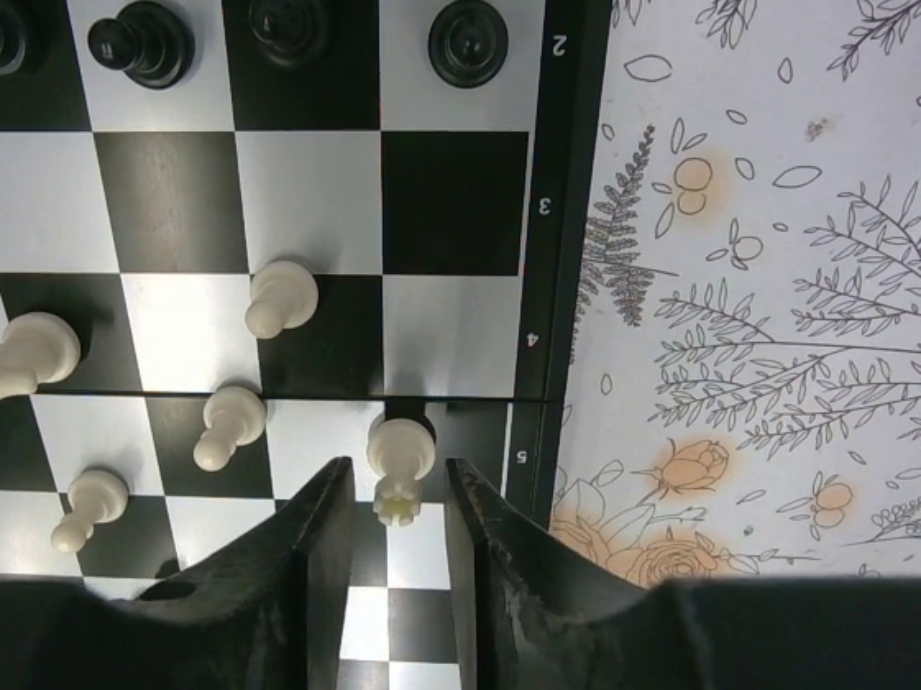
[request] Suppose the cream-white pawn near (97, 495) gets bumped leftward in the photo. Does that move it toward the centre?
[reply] No
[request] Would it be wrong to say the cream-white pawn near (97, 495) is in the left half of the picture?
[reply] No
